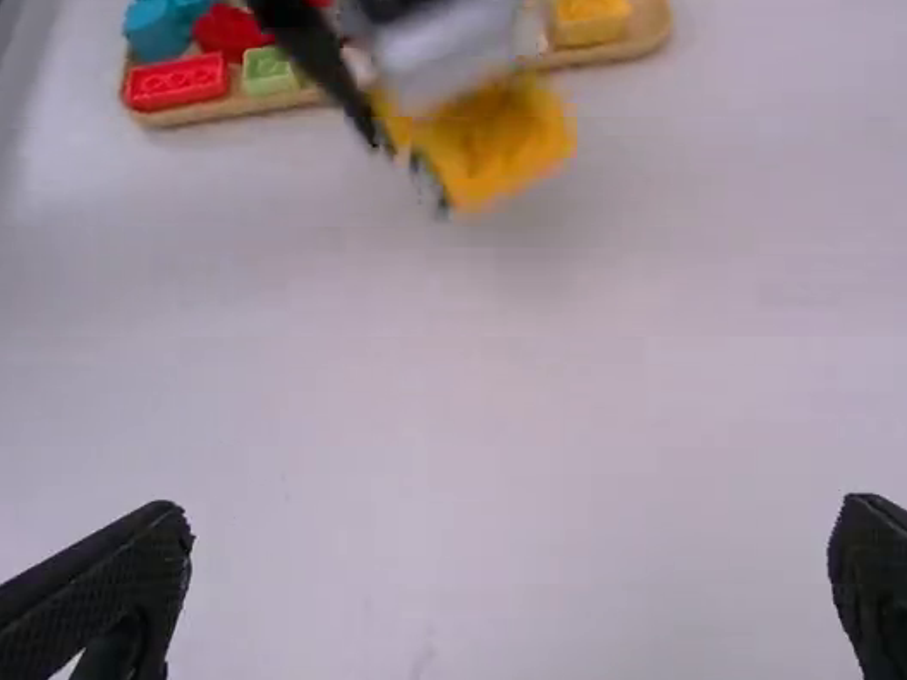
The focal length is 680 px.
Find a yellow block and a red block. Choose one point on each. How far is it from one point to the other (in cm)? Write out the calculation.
Yellow block: pixel (591, 18), depth ≈ 44.0 cm
Red block: pixel (176, 83), depth ≈ 44.8 cm
Gap across the image ≈ 28.0 cm
Depth gap = 44.8 − 44.0 = 0.8 cm
Total distance = √(gap across the image² + depth gap²) = √(28.0² + 0.8²) = 28.0 cm
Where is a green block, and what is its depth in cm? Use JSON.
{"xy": [270, 69], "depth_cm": 43.7}
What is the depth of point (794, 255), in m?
0.369
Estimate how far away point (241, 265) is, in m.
0.387
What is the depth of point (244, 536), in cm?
30.9
